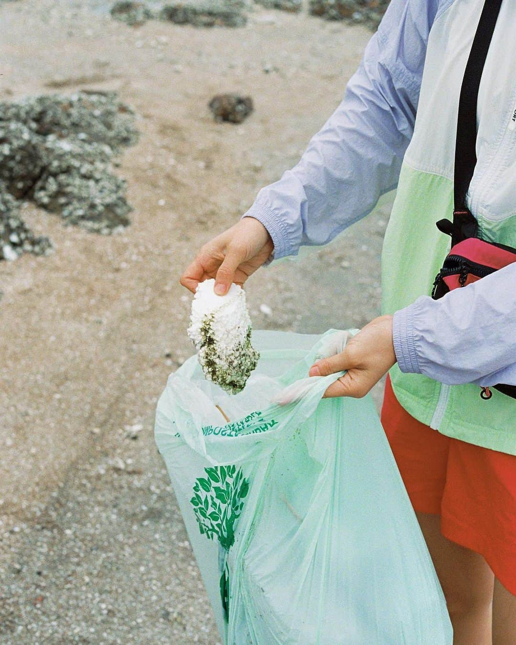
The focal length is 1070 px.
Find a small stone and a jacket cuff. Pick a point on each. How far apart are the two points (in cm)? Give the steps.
Small stone: pixel (231, 108), depth ≈ 352.6 cm
Jacket cuff: pixel (405, 340), depth ≈ 123.7 cm
Offset in the image plane ≈ 77.5 cm
Depth offset = 352.6 − 123.7 = 228.9 cm
Distance = √(offset in the image plane² + depth offset²) = √(77.5² + 228.9²) = 241.7 cm
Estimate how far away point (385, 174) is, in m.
1.452
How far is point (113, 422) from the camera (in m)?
2.251
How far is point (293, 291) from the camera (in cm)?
272.2
